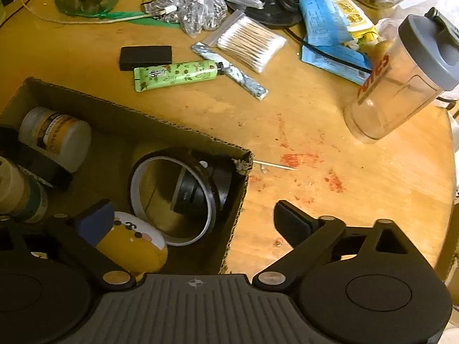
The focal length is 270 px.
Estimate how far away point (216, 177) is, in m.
0.21
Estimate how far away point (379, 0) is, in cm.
43.7
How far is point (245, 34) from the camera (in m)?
0.34
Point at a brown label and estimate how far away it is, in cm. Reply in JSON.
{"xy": [55, 131], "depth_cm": 21.7}
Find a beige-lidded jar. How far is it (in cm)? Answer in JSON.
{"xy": [3, 186], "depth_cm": 16.5}
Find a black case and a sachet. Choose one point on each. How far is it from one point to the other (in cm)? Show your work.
Black case: at (147, 57), depth ≈ 31.9 cm
Sachet: at (233, 72), depth ≈ 32.4 cm
Difference across the image ≈ 10.9 cm
Depth difference = 32.4 - 31.9 = 0.5 cm
Distance = sqrt(difference across the image^2 + depth difference^2) = sqrt(10.9^2 + 0.5^2) = 10.9 cm
